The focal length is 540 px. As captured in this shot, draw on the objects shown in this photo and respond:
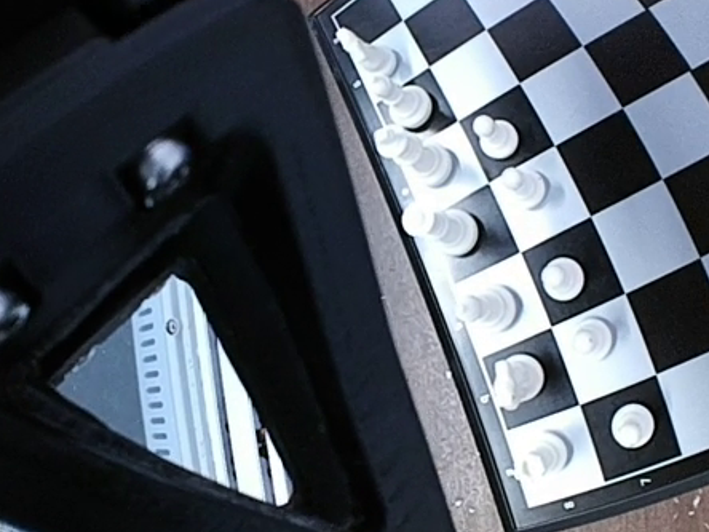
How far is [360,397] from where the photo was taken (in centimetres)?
6.6

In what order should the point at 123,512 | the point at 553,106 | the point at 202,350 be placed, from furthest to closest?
the point at 202,350 → the point at 553,106 → the point at 123,512

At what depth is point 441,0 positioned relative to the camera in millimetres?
234

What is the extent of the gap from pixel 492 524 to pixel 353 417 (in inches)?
7.45

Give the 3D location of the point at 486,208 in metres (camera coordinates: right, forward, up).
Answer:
(0.054, 0.216, 0.024)

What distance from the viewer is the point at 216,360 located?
0.319 metres

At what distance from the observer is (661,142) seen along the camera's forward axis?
17.7 centimetres

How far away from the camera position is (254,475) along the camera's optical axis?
0.971 feet

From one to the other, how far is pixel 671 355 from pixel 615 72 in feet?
0.356

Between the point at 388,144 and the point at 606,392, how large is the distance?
0.133 meters

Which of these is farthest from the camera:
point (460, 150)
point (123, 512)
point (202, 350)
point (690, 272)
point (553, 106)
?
point (202, 350)

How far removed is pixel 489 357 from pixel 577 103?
0.107 metres

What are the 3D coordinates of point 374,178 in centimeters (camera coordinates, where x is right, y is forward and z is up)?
(1.0, 26.6, 4.3)

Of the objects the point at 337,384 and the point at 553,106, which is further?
the point at 553,106

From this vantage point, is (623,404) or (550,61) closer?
(623,404)

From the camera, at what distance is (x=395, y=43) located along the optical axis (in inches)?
9.69

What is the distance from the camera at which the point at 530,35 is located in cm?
20.9

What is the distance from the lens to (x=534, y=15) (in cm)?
20.8

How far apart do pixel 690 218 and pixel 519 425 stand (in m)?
0.102

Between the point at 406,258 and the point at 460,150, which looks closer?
the point at 460,150

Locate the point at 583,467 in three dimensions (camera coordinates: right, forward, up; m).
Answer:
(0.088, 0.183, -0.074)

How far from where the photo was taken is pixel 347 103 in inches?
10.32

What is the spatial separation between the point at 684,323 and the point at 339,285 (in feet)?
0.529
